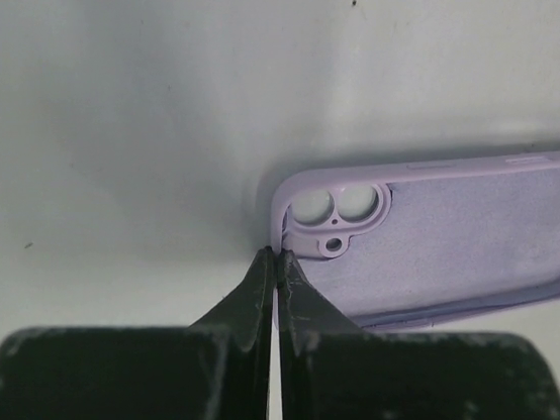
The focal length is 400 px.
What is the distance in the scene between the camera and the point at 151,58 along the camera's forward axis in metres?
0.11

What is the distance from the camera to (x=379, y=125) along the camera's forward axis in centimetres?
13.8

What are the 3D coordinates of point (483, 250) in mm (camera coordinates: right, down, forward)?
(90, 18, 174)

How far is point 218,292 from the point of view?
0.16 metres

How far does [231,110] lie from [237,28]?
0.02 metres

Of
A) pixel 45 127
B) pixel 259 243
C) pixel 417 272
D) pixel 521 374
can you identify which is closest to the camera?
pixel 521 374

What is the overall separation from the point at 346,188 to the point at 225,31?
0.07 meters

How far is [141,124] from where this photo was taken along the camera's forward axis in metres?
0.12

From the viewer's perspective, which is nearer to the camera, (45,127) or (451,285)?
(45,127)

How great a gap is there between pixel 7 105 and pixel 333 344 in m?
0.12

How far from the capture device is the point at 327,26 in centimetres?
11.9

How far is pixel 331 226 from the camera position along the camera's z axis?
151 millimetres

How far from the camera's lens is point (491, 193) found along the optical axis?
16.0cm

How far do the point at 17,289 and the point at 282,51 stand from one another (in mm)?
124

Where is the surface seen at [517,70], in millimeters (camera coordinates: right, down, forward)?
(84, -50, 138)

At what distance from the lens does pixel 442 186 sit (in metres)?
0.15

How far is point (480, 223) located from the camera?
0.17 metres

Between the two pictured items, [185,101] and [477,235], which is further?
[477,235]

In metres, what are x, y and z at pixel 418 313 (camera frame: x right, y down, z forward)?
(0.064, 0.048, 0.182)

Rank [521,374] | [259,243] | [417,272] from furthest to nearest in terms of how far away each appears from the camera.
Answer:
1. [417,272]
2. [259,243]
3. [521,374]

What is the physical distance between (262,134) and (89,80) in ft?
0.18
